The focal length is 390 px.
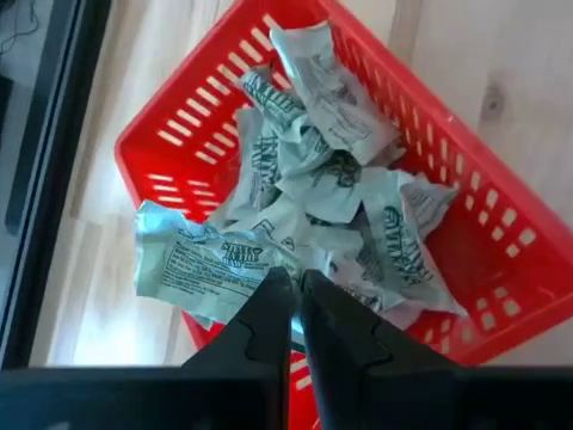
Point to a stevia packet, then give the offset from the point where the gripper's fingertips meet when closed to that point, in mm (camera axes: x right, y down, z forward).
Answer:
(204,269), offset (-27, -4, 3)

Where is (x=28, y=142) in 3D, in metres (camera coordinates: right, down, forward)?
(-1.357, -0.380, 1.932)

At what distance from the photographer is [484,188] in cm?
11.4

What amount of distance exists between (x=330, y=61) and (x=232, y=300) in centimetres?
9.5

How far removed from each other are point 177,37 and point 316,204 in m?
0.17

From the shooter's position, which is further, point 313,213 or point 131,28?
point 131,28

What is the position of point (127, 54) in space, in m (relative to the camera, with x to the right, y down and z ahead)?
(-0.117, -0.118, 0.275)

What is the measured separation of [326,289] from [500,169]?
0.06 meters

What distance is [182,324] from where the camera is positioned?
215 millimetres

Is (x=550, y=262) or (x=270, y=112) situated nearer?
(x=550, y=262)

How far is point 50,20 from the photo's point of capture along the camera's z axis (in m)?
1.99

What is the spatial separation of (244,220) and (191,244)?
44 millimetres

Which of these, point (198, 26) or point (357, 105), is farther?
point (198, 26)

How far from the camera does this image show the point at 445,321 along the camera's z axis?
142mm

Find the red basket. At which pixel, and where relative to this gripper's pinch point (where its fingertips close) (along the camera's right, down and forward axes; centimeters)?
(544, 258), offset (6.5, -0.9, -0.5)

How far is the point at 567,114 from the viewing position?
14.6cm

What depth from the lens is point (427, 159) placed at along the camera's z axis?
142 millimetres

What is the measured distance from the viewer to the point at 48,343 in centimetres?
27.1

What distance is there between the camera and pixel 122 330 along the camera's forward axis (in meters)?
0.24
